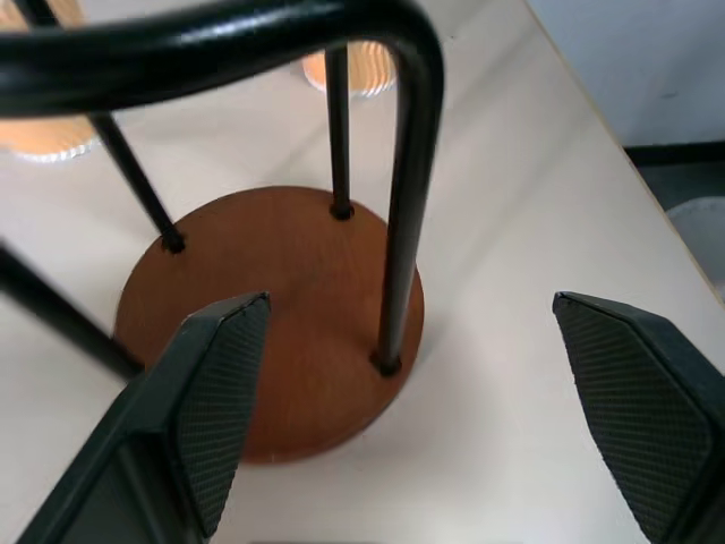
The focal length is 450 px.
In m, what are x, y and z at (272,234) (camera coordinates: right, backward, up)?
(-0.035, -0.173, 0.015)

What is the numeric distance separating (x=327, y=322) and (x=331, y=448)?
4.1cm

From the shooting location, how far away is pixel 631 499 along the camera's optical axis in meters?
0.07

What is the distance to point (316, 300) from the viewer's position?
15.8 cm

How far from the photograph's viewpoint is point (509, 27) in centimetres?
26.2

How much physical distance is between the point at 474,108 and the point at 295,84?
93mm

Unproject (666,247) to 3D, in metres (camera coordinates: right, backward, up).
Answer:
(0.124, -0.181, 0.011)

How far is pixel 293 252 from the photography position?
169mm

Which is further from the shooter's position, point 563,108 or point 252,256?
point 563,108

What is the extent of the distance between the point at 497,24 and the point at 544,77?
53mm

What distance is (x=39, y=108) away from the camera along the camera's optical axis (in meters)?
0.04

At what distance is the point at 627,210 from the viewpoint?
0.626 ft

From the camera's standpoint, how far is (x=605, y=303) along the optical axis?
88 mm

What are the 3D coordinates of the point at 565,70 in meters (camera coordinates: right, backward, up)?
(0.111, -0.241, 0.111)

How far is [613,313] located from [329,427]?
0.289 feet

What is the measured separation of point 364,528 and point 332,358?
1.99 inches

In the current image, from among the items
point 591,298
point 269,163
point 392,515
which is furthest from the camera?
point 269,163

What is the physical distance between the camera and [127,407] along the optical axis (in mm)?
59

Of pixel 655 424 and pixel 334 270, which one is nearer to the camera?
pixel 655 424

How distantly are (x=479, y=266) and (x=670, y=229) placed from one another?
86 mm

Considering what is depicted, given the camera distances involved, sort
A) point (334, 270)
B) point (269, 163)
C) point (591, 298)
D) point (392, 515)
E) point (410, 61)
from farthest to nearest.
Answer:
point (269, 163)
point (334, 270)
point (392, 515)
point (591, 298)
point (410, 61)

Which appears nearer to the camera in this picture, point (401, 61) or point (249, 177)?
point (401, 61)

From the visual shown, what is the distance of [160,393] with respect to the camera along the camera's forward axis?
61 millimetres
